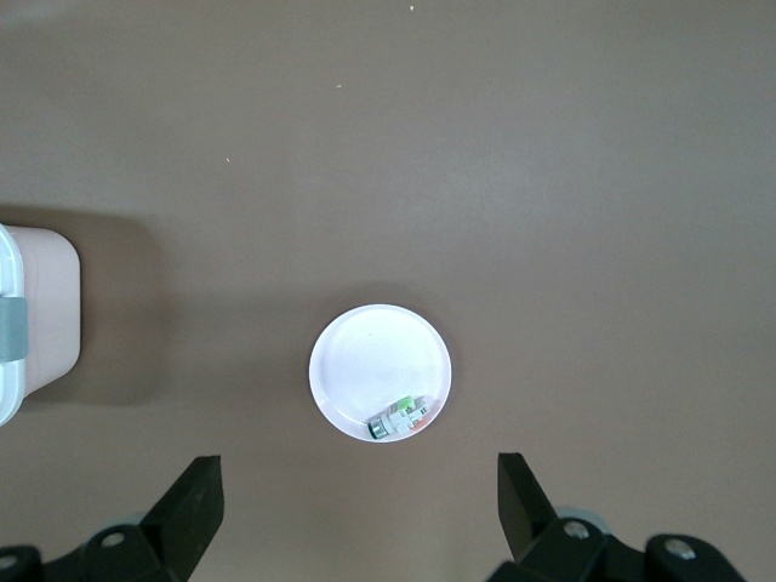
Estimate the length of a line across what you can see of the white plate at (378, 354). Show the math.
Physical size: about 18.4 cm
Edge pixels: (309, 373), (450, 373)
Apparent size = 450 - 309 = 141 px
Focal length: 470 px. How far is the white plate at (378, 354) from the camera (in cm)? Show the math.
Distance = focal length * physical size / apparent size = 470 * 18.4 / 141 = 61.3 cm
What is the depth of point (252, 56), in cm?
58.0
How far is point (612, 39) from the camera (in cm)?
57.1
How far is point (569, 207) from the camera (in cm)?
59.7
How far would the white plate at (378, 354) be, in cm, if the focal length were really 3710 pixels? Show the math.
Distance = focal length * physical size / apparent size = 3710 * 18.4 / 141 = 484.1 cm
